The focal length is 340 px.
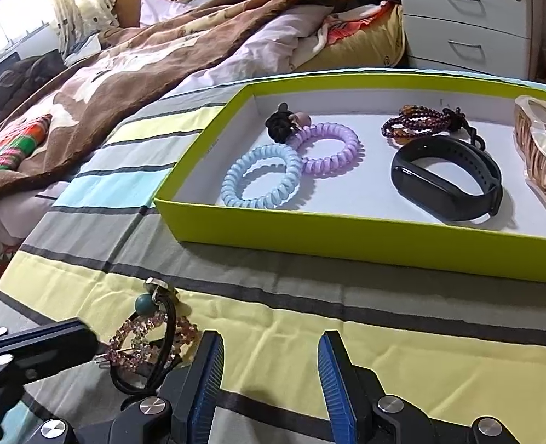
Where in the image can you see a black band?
(449,178)

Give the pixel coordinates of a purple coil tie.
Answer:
(329,142)

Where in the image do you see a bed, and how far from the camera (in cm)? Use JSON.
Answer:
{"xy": [79, 96], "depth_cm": 85.2}

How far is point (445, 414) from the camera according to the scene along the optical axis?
98 millimetres

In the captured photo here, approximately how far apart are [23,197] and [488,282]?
601 mm

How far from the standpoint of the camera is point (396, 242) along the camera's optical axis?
0.136 metres

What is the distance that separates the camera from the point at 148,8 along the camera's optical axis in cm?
161.3

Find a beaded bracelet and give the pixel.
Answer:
(420,125)

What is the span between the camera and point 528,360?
0.328 feet

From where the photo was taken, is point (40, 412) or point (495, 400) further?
point (40, 412)

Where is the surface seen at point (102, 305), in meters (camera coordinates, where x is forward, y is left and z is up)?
(0.179, 0.102, -0.048)

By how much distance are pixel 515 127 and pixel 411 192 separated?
10.6 cm

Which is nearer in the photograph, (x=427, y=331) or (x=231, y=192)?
(x=427, y=331)

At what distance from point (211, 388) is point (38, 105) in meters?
1.735

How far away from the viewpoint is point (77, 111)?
77.6 cm

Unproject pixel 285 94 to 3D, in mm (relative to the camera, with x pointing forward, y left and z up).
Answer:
(265, -10, 105)

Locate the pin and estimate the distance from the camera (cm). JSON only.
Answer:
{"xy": [144, 335], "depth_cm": 15.4}

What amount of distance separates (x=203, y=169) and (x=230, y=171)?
0.77 inches

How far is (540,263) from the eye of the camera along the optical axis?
0.111 metres

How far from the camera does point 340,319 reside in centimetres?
13.9

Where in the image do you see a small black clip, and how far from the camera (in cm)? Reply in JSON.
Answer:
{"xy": [281, 123], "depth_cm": 22.7}

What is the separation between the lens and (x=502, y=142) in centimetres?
19.1

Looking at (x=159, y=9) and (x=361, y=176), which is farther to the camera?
(x=159, y=9)
